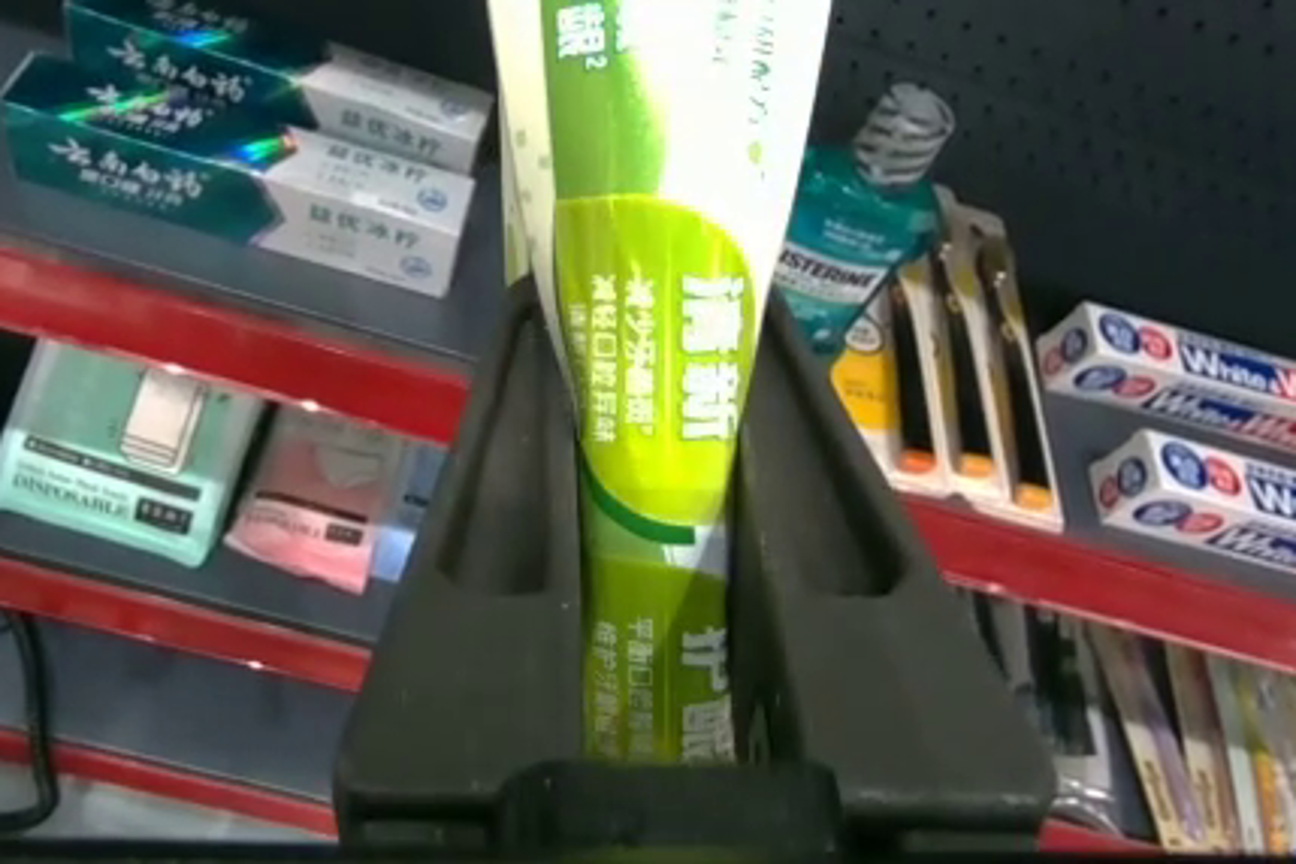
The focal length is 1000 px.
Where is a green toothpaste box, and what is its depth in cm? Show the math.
Location: (122, 442)
Endpoints: (9, 418), (230, 482)
Span in pixels = sqrt((230 - 9)^2 + (482 - 418)^2) = 230 px
Actual span: about 17.8 cm
Distance = focal length * actual span / span in pixels = 1000 * 17.8 / 230 = 77.4 cm
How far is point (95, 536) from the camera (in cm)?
80.7
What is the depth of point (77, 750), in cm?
110.3
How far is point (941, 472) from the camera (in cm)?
49.7
